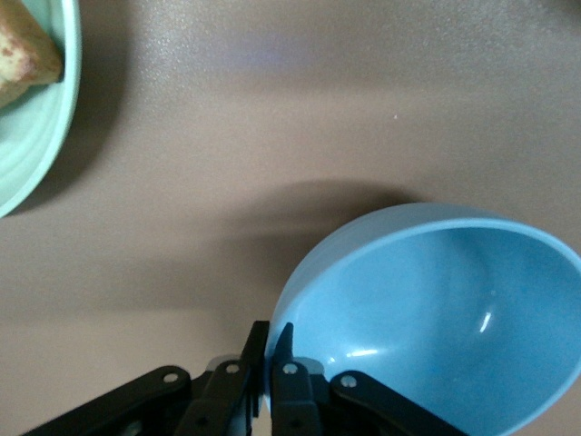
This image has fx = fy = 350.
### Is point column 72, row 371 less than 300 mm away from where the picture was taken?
yes

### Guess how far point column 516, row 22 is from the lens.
about 136 mm

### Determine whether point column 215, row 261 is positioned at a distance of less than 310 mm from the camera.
yes

